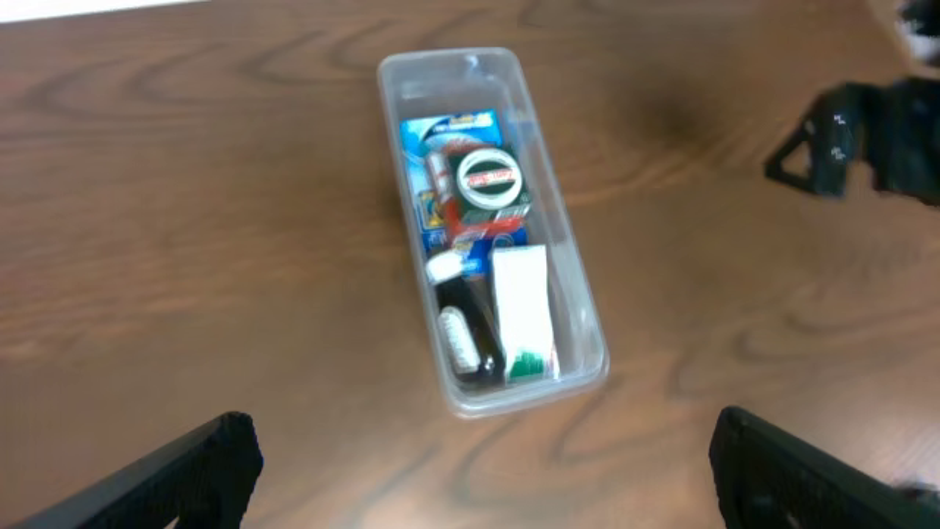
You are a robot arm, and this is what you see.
[request] From the fingertips, how far forward (along the gripper axis) is the container @ 445,81?
(a) 0.263 meters
(b) 0.167 meters
(c) 0.416 meters
(d) 0.656 meters
[reply] c
[request] Verify: TCP axis passes within 0.02 meters of the container @ 445,81.
(a) Yes
(b) No
[reply] b
